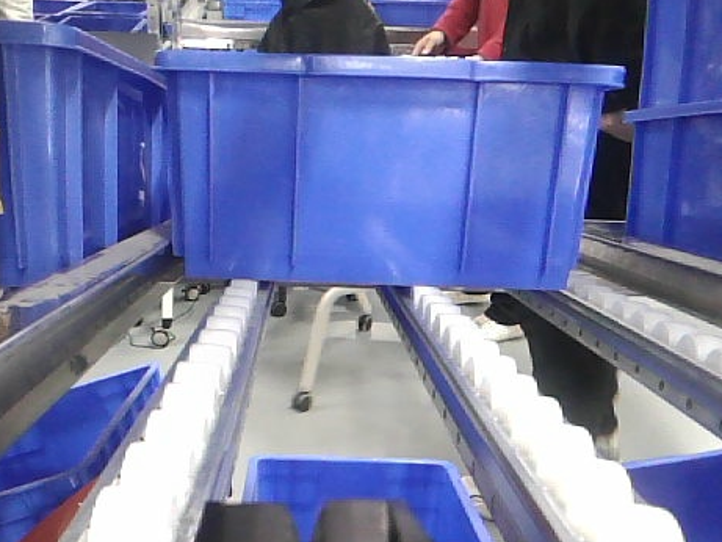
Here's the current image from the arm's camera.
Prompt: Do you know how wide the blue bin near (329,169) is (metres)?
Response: 0.168

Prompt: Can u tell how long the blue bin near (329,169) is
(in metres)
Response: 0.324

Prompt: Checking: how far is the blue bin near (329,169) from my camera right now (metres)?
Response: 0.597

